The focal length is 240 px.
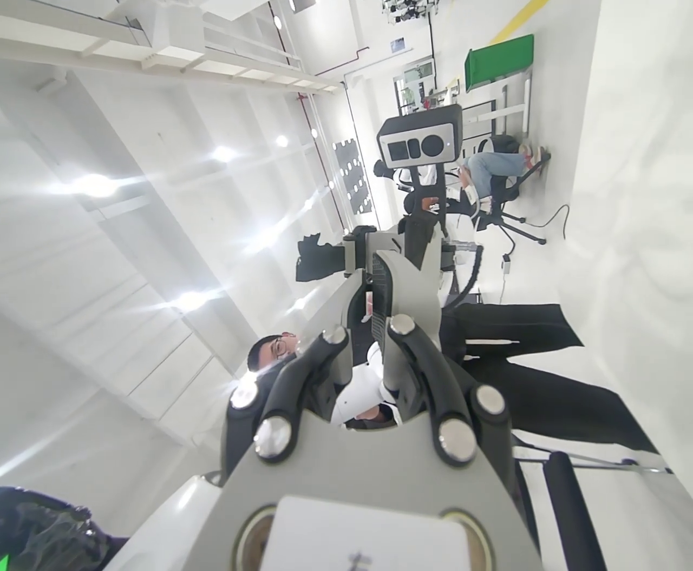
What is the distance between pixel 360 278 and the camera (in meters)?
0.116

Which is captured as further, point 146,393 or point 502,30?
point 146,393

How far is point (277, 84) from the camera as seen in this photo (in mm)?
5763

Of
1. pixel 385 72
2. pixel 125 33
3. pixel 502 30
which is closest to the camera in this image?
pixel 502 30

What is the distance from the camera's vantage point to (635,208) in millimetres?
238

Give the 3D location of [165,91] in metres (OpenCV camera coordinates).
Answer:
(-3.643, -3.178, 4.372)

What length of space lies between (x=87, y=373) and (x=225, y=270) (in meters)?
2.284

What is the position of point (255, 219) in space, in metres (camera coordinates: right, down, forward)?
(-2.437, -1.029, 5.237)

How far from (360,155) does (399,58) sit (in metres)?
2.258

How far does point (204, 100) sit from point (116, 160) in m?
1.934

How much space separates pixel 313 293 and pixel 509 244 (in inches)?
182.75

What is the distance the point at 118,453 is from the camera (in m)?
3.136

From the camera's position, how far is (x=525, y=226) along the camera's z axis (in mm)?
2332

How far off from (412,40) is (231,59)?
12.790ft

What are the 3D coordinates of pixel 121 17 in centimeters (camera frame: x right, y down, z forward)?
(-366.5, -371.9, 353.9)

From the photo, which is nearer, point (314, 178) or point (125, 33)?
point (125, 33)

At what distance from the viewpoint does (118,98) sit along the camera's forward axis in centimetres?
384.7

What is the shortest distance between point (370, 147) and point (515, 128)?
460.8 cm

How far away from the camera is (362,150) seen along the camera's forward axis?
6.410 meters

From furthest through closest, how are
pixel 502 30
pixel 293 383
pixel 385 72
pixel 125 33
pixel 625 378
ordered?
pixel 385 72 → pixel 125 33 → pixel 502 30 → pixel 625 378 → pixel 293 383

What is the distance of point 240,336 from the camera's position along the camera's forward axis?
514.5 cm

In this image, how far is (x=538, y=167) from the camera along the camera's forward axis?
1.835m

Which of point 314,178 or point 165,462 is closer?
point 165,462
